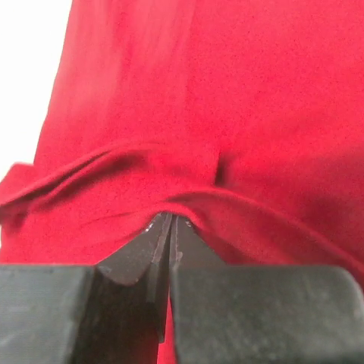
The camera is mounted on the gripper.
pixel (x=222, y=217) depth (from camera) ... 5.8 in
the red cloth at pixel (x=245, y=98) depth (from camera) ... 5.7 in
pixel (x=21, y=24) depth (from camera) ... 8.8 in
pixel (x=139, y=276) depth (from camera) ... 2.7 in
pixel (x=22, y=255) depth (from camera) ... 8.0 in
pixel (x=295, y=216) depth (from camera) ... 5.4 in
